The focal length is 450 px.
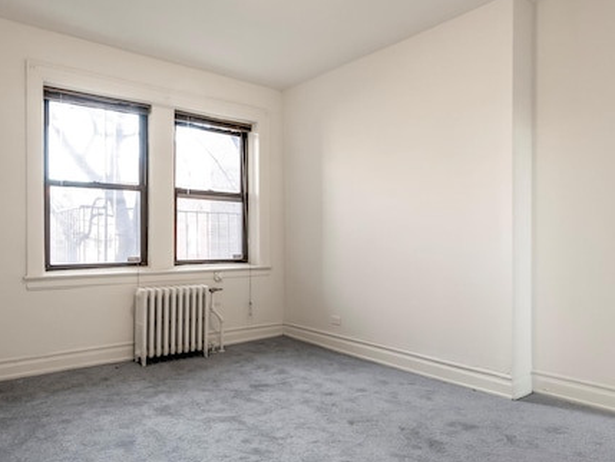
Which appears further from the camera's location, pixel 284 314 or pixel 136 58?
pixel 284 314

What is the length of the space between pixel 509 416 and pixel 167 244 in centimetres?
309

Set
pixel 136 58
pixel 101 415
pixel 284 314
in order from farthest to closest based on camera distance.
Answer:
pixel 284 314
pixel 136 58
pixel 101 415

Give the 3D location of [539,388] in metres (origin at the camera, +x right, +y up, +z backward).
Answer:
(1.61, -1.09, -3.21)

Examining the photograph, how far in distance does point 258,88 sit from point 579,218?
3314 millimetres

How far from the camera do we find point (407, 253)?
381 cm

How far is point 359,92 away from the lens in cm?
427

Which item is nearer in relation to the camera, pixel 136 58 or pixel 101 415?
pixel 101 415

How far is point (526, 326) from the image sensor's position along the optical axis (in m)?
3.24

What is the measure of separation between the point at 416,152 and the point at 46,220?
3.10 meters

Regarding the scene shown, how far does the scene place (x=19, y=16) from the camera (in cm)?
335

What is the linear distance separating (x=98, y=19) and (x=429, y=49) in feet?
8.43

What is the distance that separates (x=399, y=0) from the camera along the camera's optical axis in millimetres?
3256

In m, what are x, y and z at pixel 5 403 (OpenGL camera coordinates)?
(-1.95, -1.11, -2.77)

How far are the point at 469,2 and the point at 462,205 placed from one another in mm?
1421

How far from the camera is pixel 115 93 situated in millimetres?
3909

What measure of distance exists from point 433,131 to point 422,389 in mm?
1963

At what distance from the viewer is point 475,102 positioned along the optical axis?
339 cm

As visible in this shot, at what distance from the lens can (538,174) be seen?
10.8ft

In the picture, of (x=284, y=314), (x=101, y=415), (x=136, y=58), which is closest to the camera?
(x=101, y=415)

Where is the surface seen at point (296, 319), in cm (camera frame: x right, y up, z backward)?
(-13, -96, -491)

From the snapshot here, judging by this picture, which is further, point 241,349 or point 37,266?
point 241,349

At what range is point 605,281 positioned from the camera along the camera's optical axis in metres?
2.96
